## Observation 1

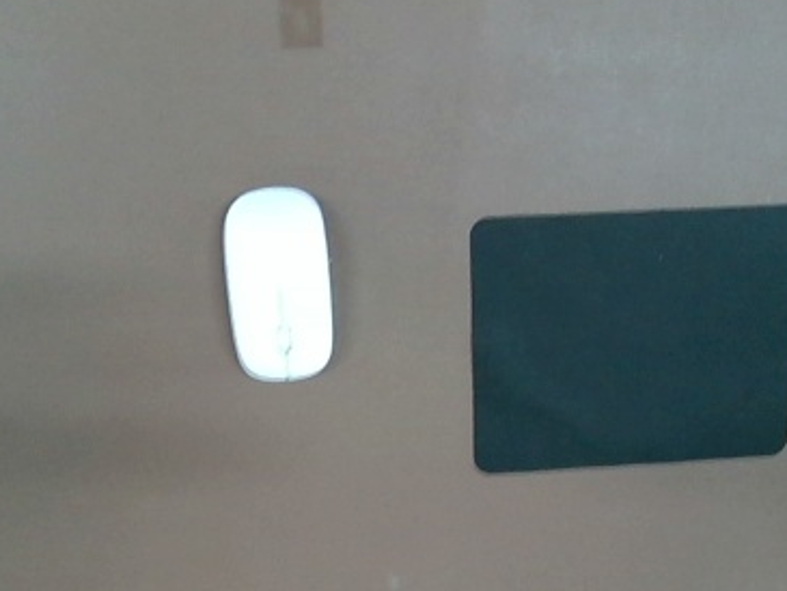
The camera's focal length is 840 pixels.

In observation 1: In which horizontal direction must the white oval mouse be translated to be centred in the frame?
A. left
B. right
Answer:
B
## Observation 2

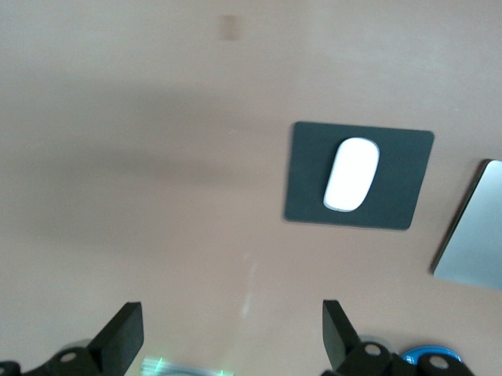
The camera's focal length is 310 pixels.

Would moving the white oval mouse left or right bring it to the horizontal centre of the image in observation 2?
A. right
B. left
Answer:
B
